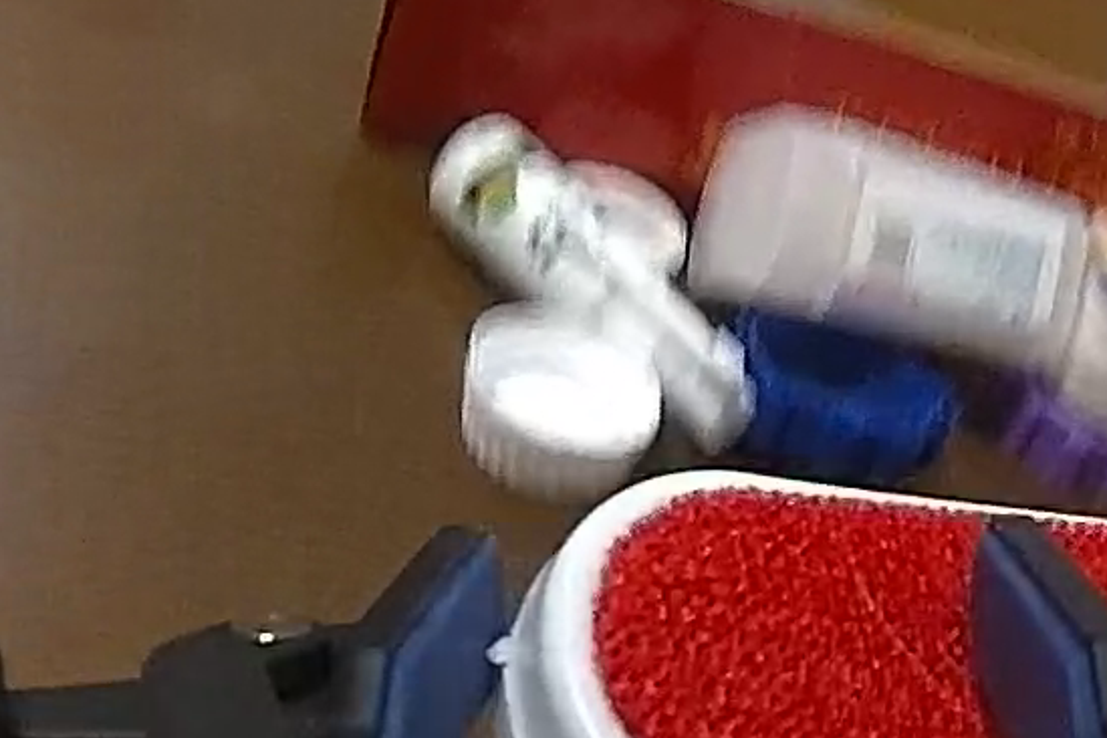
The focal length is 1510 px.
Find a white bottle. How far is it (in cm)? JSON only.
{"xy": [918, 234], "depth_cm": 34.5}
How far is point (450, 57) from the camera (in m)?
0.379
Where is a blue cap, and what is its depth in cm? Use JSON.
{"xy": [835, 388], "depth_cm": 33.5}
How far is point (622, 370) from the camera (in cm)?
31.4
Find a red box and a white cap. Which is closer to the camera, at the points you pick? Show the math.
Red box: at (755, 53), depth ≈ 38.6 cm
White cap: at (551, 398), depth ≈ 29.7 cm
Depths: 29.7 < 38.6
Answer: white cap
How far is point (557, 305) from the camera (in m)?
0.330
